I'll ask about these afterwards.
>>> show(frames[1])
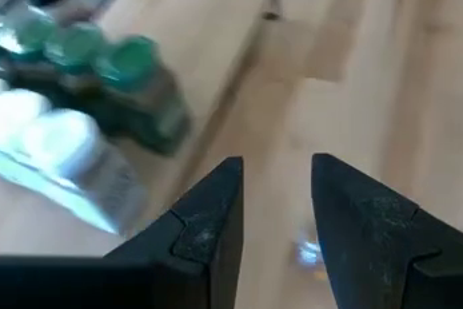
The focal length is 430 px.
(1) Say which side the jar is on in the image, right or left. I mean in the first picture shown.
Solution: left
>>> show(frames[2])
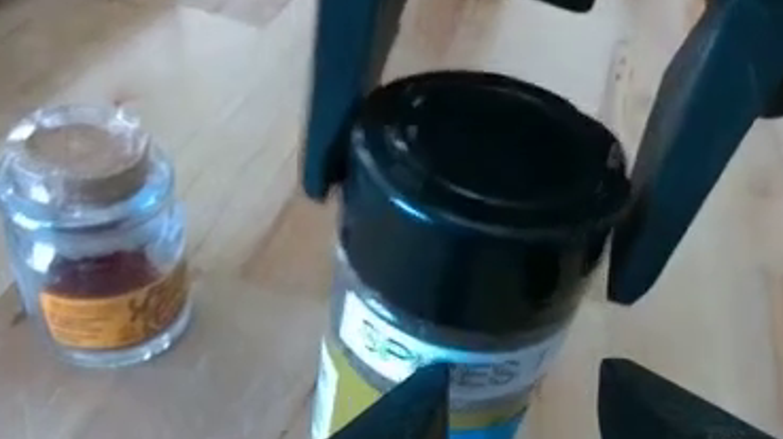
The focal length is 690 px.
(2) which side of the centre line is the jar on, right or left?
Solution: left
